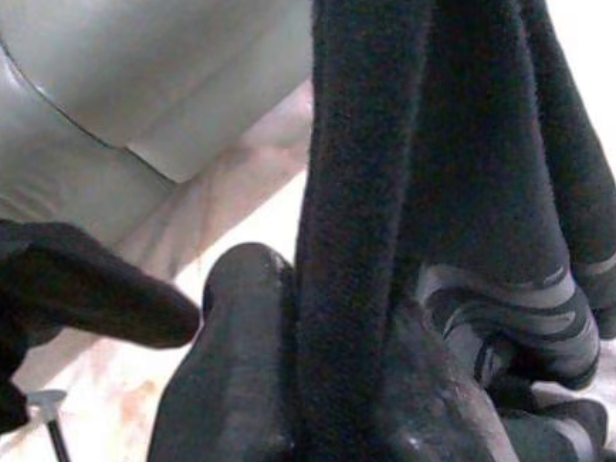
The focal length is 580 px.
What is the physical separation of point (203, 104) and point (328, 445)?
0.718 metres

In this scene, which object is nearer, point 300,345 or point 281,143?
point 300,345

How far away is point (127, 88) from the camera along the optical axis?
63.3cm

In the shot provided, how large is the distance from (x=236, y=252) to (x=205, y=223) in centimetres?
83.7

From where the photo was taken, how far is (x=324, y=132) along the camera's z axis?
0.063m

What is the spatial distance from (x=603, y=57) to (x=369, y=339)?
0.847 meters

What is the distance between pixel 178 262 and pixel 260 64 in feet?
1.127

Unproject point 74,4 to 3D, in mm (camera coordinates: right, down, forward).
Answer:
(-244, -237, 587)

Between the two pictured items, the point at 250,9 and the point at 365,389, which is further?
the point at 250,9

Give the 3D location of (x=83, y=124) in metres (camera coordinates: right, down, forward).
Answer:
(-0.254, -0.121, 0.634)

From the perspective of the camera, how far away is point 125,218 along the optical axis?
32.55 inches

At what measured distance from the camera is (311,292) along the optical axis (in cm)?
6.3

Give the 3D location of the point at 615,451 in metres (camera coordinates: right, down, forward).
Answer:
(0.332, 0.240, 0.642)

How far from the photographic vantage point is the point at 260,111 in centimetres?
84.8

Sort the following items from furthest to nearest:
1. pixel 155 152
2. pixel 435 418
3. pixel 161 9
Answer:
pixel 155 152, pixel 161 9, pixel 435 418

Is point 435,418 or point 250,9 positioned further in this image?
point 250,9

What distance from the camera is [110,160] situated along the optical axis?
2.308 ft

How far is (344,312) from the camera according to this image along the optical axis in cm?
6.1

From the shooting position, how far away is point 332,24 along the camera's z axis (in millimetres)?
62

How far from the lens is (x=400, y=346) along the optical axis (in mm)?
65

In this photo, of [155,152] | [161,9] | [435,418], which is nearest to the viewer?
[435,418]

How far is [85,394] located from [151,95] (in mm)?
522
